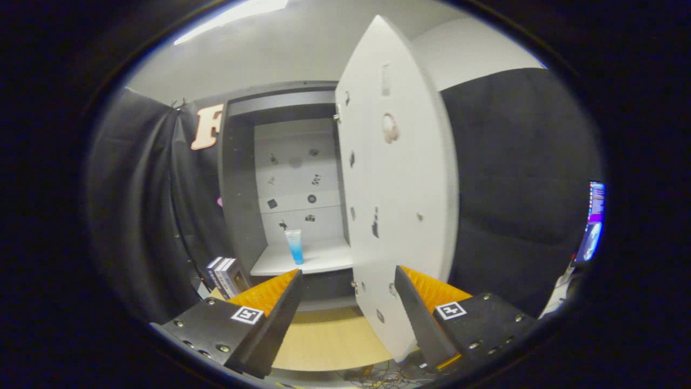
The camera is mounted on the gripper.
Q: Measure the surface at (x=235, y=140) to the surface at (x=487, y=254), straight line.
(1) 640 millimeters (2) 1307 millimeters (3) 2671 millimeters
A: (2)
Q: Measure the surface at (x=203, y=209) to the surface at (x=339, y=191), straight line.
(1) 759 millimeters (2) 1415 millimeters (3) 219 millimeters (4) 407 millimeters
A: (1)
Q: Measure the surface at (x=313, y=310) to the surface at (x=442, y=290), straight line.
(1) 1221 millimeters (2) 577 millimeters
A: (2)
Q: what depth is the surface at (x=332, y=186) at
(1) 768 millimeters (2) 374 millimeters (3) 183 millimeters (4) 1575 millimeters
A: (1)
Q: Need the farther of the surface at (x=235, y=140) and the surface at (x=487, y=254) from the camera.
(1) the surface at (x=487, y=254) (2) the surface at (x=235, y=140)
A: (1)
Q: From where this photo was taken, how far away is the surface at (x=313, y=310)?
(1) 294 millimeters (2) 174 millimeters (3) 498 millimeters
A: (3)
